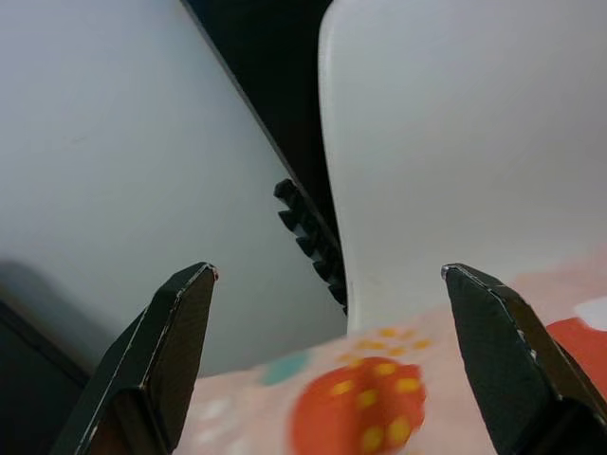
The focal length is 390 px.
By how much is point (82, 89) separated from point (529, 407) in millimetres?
582

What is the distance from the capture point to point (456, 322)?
108 millimetres

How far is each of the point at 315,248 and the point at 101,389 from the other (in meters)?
0.582

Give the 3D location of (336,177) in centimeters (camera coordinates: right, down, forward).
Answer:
(3.5, -5.8, 46.7)

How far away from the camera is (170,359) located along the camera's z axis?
0.076m

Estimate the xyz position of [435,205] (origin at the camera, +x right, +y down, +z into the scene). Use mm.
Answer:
(142, -23, 427)

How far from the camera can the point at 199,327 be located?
95 mm

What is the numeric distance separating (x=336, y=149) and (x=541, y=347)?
1.327ft

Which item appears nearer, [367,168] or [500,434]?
[500,434]

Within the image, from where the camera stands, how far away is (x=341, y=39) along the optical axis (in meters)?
0.438

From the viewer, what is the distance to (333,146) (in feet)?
1.512

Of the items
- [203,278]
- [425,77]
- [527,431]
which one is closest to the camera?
[527,431]

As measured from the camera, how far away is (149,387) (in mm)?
68

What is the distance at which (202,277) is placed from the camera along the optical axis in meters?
0.098

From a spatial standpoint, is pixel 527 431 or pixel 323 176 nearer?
pixel 527 431

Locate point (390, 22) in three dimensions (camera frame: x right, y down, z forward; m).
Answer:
(0.090, -0.219, 0.414)

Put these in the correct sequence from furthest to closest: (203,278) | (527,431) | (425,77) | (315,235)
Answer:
1. (315,235)
2. (425,77)
3. (203,278)
4. (527,431)

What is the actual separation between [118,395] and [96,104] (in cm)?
54.1

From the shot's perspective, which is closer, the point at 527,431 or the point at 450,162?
the point at 527,431

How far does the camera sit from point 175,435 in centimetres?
7.7

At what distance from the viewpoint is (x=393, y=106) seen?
425mm

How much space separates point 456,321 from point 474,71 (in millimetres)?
355

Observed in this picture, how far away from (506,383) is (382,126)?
0.386 metres
